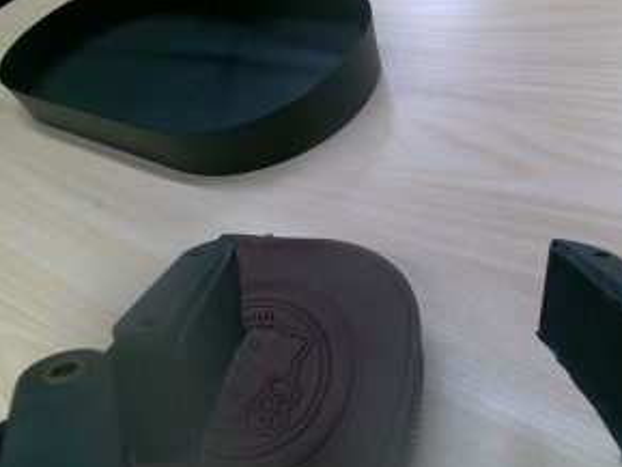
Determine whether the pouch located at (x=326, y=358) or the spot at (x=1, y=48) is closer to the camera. the pouch located at (x=326, y=358)
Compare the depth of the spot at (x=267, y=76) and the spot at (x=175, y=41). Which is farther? the spot at (x=175, y=41)
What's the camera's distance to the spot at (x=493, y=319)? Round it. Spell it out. six inches
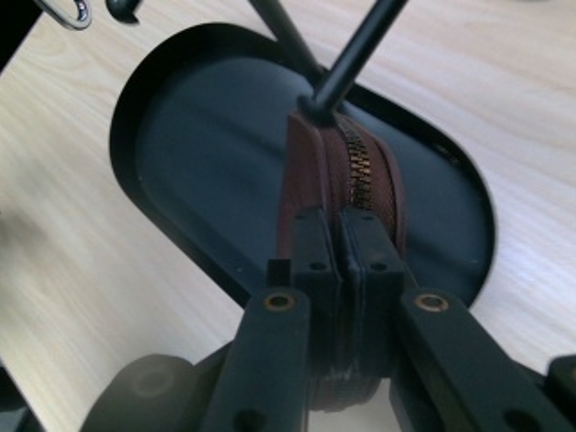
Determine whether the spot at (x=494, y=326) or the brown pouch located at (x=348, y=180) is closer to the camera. the brown pouch located at (x=348, y=180)
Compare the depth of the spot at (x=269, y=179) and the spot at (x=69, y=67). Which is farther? the spot at (x=69, y=67)
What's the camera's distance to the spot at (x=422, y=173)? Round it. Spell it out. nine inches
